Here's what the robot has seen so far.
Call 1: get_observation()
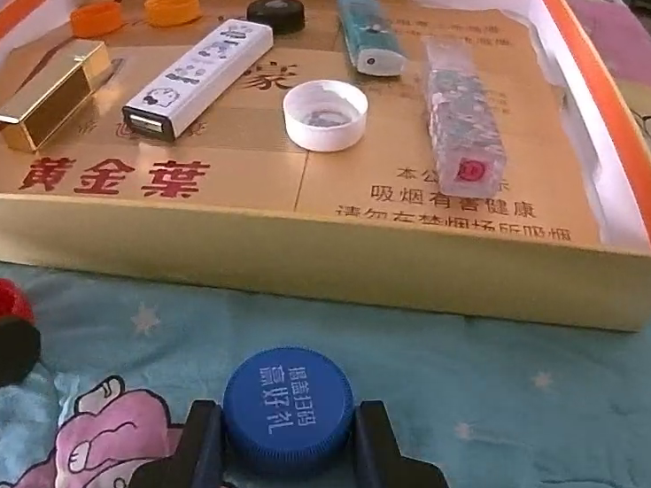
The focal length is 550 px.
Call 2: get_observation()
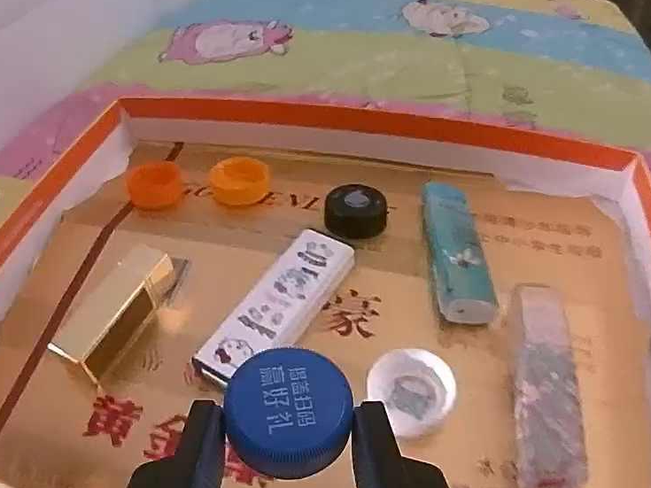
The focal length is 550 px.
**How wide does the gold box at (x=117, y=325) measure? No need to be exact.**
About 27 mm

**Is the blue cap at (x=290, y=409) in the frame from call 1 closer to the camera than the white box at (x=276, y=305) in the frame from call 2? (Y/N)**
Y

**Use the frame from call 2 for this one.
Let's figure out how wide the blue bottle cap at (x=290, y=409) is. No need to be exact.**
About 28 mm

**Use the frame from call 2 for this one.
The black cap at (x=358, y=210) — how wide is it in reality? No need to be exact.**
About 30 mm

